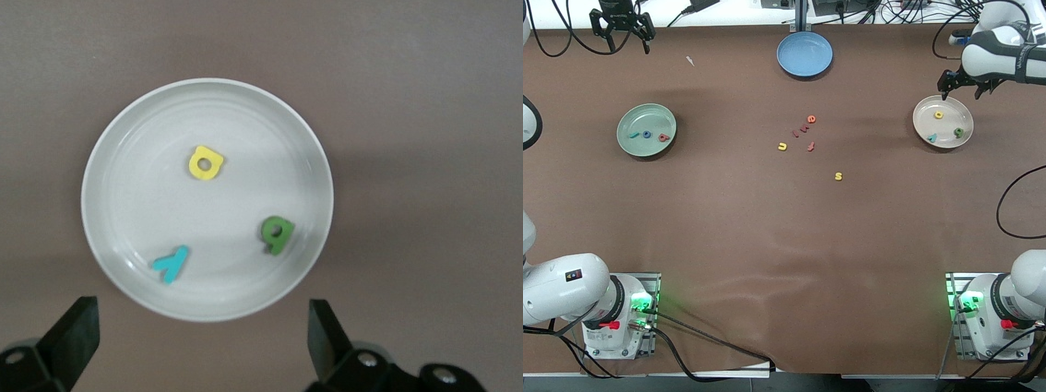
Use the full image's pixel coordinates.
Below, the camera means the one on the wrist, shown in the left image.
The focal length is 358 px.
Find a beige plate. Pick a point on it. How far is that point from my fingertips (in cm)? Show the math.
Where the fingertips would meet: pixel (206, 306), depth ≈ 16.4 cm
Beige plate: pixel (109, 221), depth ≈ 29.1 cm
Ahead = object depth − fingertip depth = 29.1 − 16.4 = 12.7 cm
Right of the fingertips ≈ -8.8 cm
Down from the fingertips ≈ -2.3 cm
Total distance = √(ahead² + right² + down²) = √(12.7² + (-8.8)² + (-2.3)²) = 15.6 cm
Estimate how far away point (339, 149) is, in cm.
30.8
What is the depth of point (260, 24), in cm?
28.3
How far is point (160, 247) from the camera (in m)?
0.307
